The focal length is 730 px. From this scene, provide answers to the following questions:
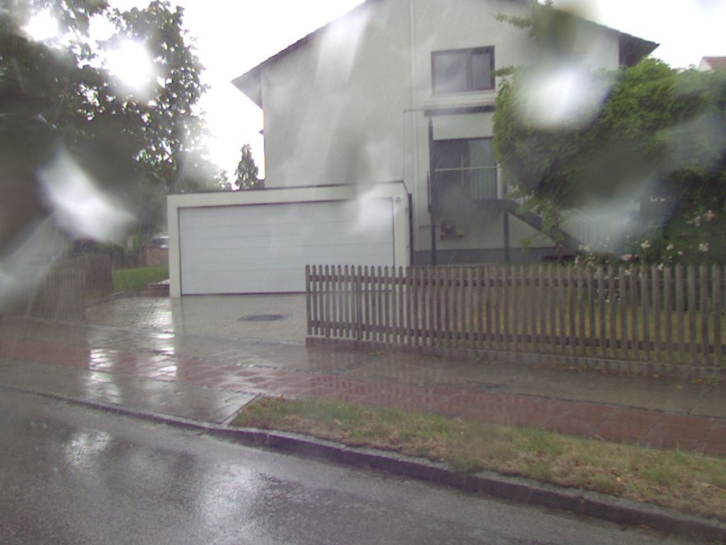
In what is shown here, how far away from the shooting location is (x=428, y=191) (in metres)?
23.5

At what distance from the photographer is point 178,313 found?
18163mm

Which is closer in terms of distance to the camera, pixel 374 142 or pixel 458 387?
pixel 458 387

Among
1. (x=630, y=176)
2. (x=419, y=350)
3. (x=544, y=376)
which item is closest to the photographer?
(x=544, y=376)

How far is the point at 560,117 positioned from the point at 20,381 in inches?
342

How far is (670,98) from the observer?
11.2 metres

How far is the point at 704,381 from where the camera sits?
25.3ft

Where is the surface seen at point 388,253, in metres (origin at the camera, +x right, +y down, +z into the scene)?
(0.58, -0.44, 17.88)

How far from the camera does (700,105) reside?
11027 millimetres

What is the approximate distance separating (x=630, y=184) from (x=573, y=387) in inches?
177

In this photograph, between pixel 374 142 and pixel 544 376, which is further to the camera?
pixel 374 142

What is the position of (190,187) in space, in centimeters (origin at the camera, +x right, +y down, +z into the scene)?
(-513, -248, 2115)

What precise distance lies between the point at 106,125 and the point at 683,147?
16.4 meters

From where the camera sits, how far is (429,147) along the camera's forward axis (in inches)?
931

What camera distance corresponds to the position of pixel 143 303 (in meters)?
18.6

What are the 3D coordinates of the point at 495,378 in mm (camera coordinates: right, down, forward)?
(1500, 1189, 8771)

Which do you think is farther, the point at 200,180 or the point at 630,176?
the point at 200,180

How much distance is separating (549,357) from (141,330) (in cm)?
741

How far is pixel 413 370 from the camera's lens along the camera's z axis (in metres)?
9.44

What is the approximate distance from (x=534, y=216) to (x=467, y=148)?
11.0 feet

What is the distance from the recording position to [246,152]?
61.0m

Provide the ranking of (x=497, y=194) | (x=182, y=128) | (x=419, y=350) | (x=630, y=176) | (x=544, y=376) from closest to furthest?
(x=544, y=376)
(x=419, y=350)
(x=630, y=176)
(x=182, y=128)
(x=497, y=194)

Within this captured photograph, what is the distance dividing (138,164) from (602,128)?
13688 mm
